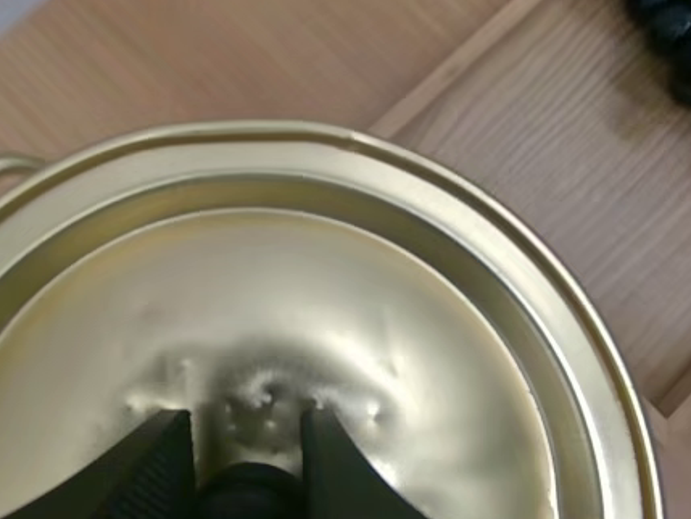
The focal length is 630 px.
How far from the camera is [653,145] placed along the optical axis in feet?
0.870

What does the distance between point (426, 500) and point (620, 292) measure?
0.495ft

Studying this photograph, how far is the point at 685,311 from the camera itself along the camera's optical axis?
252 millimetres

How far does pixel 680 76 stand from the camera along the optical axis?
0.246 meters

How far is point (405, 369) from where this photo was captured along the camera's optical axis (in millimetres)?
143

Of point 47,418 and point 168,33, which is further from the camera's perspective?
point 168,33

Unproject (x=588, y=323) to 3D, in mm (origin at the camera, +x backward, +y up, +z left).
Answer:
(-136, -14, -52)

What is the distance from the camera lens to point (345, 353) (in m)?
0.142

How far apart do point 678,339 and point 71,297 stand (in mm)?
223

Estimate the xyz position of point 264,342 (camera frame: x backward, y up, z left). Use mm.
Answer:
(-142, -19, 18)

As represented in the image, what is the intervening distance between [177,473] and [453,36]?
0.228 meters

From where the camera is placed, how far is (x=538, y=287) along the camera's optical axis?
138 mm

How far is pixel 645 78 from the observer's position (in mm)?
271

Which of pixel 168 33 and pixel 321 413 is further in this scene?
pixel 168 33

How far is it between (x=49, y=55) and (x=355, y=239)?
0.637 feet

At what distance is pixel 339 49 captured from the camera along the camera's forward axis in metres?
0.273

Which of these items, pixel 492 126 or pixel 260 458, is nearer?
pixel 260 458

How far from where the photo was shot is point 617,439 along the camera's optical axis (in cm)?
13.3

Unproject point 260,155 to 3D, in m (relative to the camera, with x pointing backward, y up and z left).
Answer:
(-0.138, 0.023, 0.019)

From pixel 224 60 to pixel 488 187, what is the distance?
0.406ft

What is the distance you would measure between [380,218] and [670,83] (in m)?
0.179
